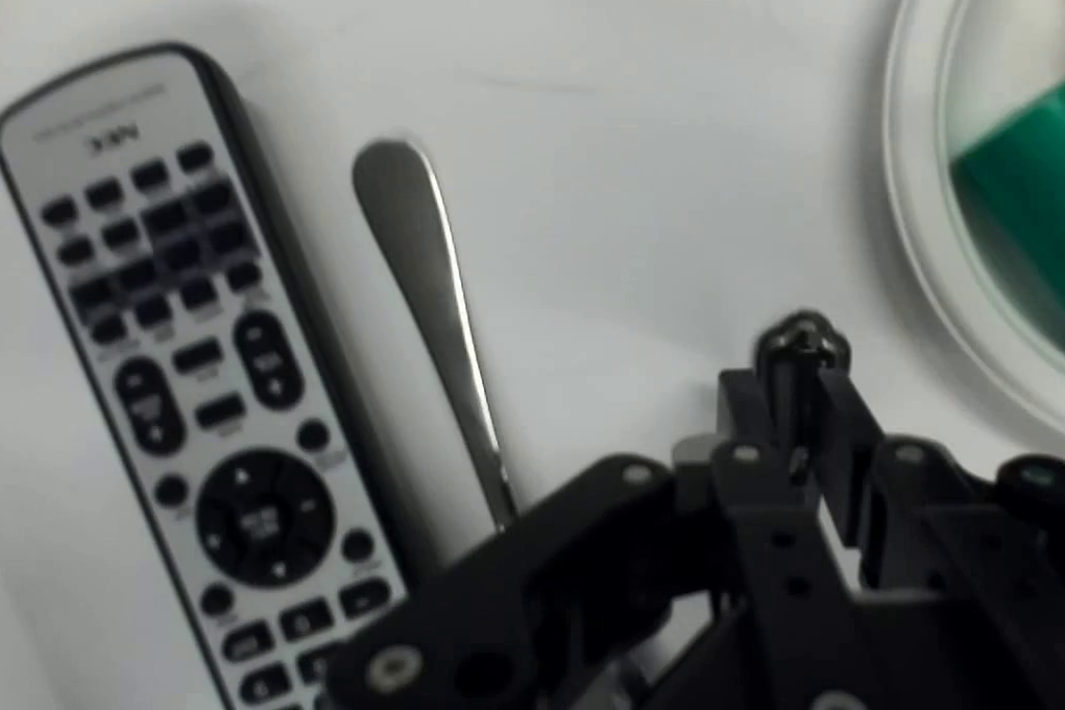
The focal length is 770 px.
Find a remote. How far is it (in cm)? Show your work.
Pixel: (129, 155)
Endpoints: (108, 425), (327, 337)
Size in pixels = √((327 − 108)² + (425 − 337)²) = 236 px
Physical size ≈ 4.9 cm
Distance = focal length × physical size / size in pixels = 770 × 4.9 / 236 = 16.0 cm
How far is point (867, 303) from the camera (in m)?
0.18
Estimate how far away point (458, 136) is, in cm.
17.8
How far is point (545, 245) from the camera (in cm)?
18.0
